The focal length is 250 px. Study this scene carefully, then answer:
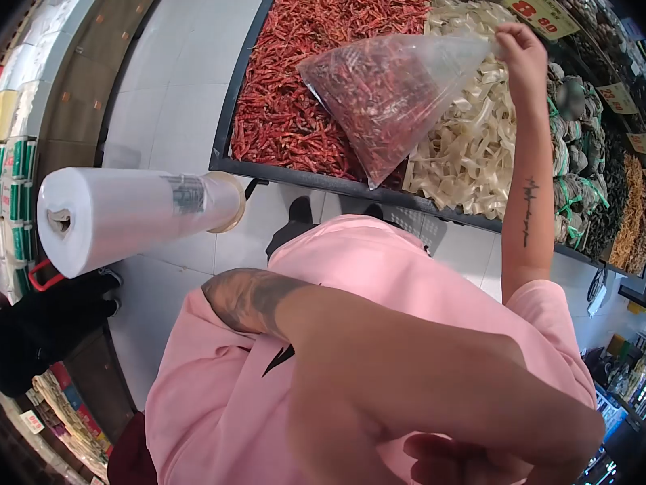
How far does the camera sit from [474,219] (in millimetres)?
524

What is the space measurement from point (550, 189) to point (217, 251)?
1.557 metres

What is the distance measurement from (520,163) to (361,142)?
263 millimetres

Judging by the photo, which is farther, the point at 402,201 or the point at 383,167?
the point at 402,201

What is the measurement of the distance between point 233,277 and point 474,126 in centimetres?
50.1

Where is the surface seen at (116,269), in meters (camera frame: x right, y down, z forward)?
(-1.634, 0.221, 1.445)

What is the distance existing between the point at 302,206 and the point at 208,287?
1.200 metres

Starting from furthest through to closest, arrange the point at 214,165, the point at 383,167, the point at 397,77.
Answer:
the point at 214,165, the point at 383,167, the point at 397,77

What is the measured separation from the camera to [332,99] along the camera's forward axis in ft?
1.215

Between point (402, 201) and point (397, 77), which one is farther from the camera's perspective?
point (402, 201)

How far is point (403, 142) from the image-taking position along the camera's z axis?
37.9cm

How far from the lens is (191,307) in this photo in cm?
23.9

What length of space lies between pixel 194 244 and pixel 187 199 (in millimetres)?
1370

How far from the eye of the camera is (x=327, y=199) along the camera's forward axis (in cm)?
137.4

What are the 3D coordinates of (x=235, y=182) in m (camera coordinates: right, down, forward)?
(-0.149, -0.102, 0.395)

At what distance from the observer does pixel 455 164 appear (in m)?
0.447

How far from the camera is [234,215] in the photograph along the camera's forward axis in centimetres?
40.0

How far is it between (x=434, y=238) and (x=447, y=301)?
136.2 cm

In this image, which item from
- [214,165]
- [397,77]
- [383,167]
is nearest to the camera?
[397,77]

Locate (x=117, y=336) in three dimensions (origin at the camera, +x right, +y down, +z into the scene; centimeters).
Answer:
(-192.2, 89.3, 158.0)

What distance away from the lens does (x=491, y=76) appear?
346 mm

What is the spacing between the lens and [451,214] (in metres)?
0.515
